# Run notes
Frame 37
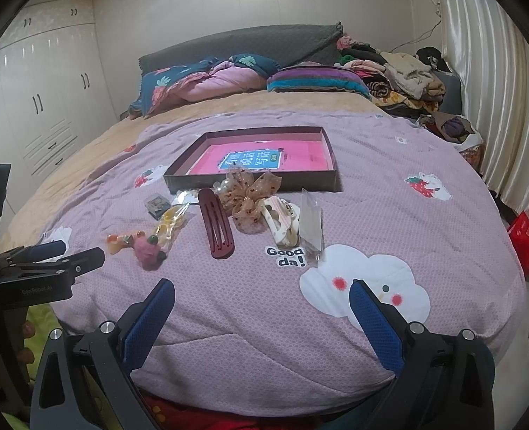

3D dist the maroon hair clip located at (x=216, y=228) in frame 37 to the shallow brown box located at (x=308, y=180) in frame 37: 6.2 inches
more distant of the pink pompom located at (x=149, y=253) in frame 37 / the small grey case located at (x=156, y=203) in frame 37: The small grey case
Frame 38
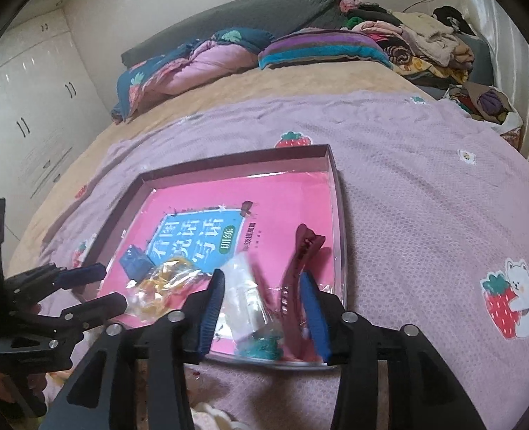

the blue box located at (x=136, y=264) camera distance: 7.9 inches
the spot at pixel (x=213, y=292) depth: 3.8 inches
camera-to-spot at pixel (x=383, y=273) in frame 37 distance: 8.2 inches
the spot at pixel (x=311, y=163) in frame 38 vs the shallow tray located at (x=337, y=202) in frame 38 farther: The spot at pixel (x=311, y=163) in frame 38
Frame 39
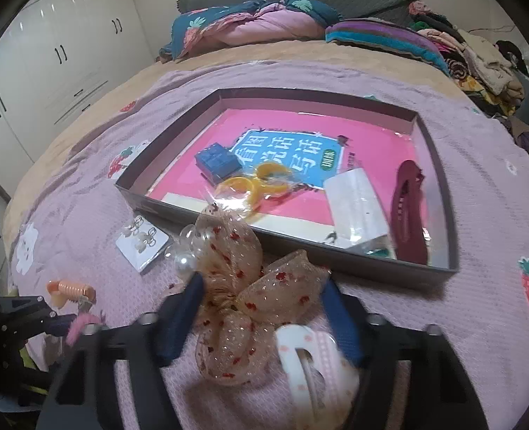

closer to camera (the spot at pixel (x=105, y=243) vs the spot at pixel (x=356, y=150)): The spot at pixel (x=105, y=243)
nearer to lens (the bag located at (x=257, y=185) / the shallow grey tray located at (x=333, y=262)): The shallow grey tray
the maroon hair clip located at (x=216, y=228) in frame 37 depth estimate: 11.1 inches
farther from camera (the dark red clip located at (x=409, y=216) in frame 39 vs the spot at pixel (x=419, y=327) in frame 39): The dark red clip located at (x=409, y=216) in frame 39
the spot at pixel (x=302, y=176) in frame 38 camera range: 10.3 inches
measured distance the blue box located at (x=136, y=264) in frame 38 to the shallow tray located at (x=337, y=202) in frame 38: 8.5 inches
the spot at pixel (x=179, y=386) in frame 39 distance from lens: 3.9 inches
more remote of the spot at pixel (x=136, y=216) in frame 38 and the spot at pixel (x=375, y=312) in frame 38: The spot at pixel (x=136, y=216) in frame 38
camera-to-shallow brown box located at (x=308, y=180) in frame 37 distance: 13.0 inches
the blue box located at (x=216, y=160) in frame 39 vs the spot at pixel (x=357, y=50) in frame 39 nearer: The blue box located at (x=216, y=160) in frame 39
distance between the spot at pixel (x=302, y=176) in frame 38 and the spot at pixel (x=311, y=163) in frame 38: 0.8 inches
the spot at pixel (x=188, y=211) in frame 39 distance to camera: 5.8 inches
